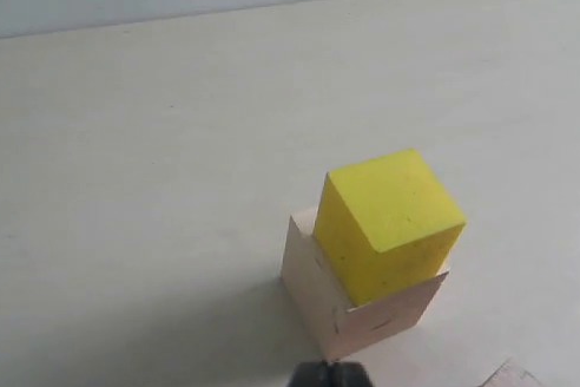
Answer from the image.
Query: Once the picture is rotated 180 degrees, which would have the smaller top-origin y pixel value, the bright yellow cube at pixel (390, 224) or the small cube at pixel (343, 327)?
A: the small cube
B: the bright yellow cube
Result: A
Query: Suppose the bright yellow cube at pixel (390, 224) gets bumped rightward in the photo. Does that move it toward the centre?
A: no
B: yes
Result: A
